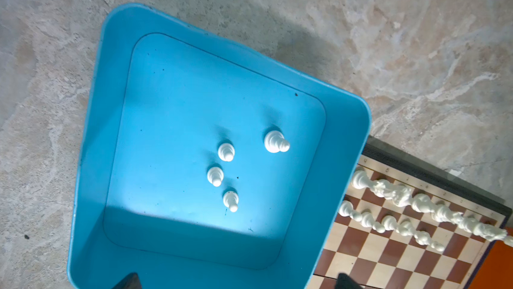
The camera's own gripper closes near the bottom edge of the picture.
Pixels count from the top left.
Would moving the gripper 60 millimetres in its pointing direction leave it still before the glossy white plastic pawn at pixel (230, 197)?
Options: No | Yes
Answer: Yes
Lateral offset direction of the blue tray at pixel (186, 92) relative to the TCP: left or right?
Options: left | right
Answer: left
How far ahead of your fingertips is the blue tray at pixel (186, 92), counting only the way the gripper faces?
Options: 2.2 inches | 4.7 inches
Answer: 4.7 inches
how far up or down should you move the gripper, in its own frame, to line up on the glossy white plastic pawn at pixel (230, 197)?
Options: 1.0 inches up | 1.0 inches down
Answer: 1.0 inches down
